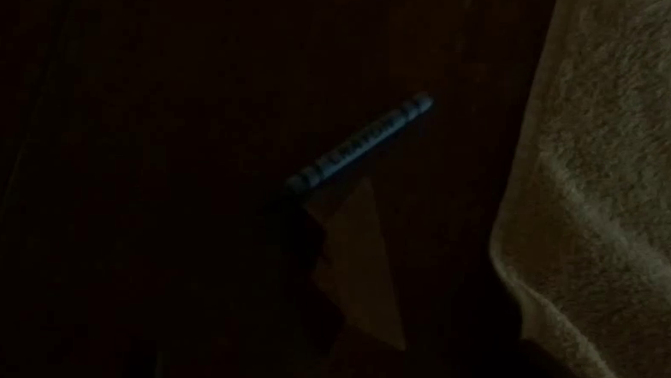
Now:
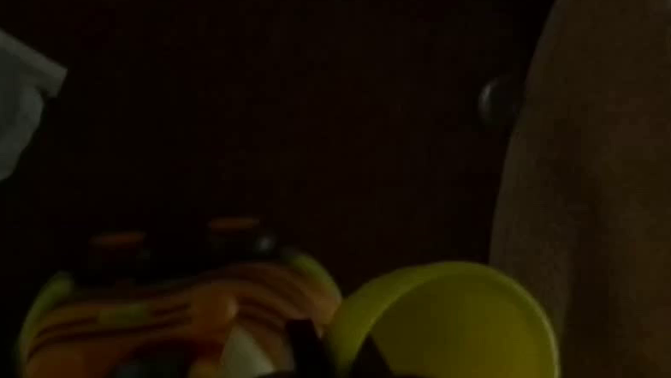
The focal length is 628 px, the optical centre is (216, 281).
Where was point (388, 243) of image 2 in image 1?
out of view
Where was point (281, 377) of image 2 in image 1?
on the gripper
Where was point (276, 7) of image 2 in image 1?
[244, 362]
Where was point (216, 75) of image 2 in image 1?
out of view
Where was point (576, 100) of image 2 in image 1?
out of view
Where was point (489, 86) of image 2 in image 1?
out of view
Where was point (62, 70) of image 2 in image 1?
out of view
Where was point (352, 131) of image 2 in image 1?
out of view
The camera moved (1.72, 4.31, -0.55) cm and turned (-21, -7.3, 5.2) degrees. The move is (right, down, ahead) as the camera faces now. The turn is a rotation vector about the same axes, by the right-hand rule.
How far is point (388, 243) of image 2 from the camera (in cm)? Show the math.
Same point in image 1: out of view, so can't triangulate
Estimated depth ≈ 26.2 cm
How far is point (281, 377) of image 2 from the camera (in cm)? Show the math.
Same point in image 1: it moves with the camera, so can't triangulate
Estimated depth ≈ 15.0 cm
